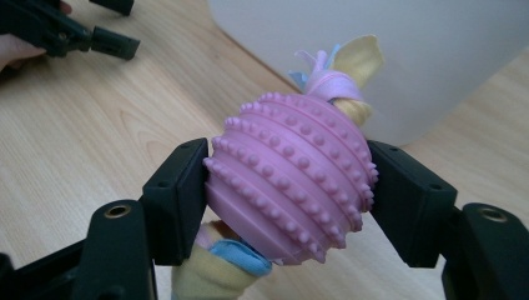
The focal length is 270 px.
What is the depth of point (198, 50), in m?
0.284
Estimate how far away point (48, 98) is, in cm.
26.3
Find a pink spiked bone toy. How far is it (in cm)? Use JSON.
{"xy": [291, 166], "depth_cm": 7.5}
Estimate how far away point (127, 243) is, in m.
0.055
